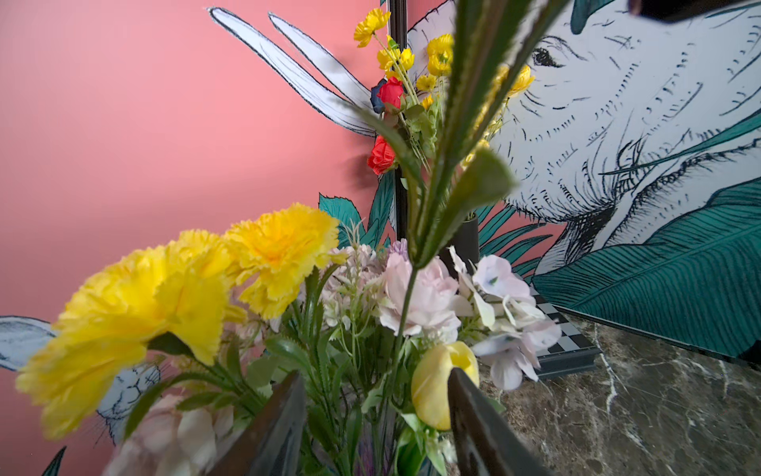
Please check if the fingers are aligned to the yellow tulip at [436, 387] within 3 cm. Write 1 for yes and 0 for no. 0
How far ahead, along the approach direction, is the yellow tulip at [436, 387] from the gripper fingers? 23 mm more.
